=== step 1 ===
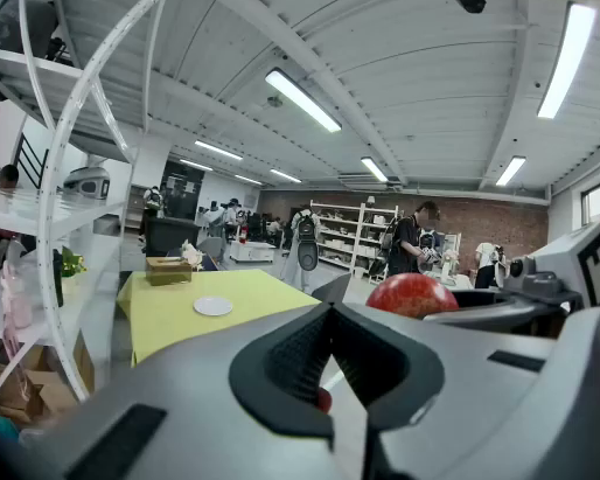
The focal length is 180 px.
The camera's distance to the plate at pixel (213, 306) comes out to 0.69 m.
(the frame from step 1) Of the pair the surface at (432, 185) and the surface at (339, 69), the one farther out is the surface at (432, 185).
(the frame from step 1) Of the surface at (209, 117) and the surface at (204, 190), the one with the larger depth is the surface at (204, 190).
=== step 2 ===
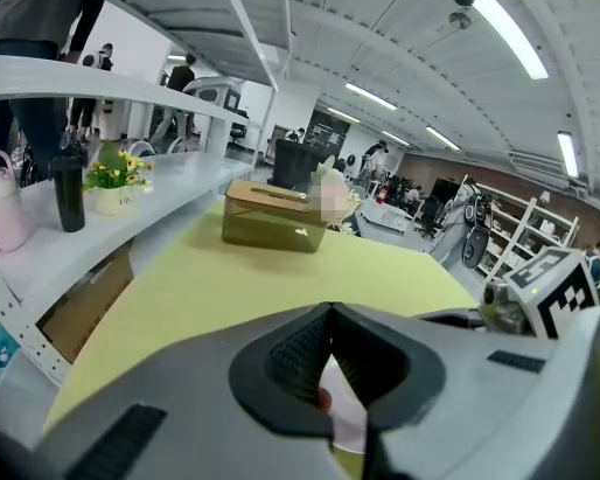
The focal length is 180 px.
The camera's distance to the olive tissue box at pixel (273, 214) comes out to 0.31 m.
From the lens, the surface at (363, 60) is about 2.02 m away.
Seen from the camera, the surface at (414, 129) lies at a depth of 3.76 m.
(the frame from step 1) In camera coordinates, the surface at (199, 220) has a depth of 5.31 m.
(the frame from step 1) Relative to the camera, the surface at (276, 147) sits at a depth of 4.03 m.
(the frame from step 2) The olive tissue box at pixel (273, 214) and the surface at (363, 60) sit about 3.74 m from each other.
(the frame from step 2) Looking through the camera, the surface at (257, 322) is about 0.09 m away.
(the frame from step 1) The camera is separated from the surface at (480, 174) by 2.51 m.
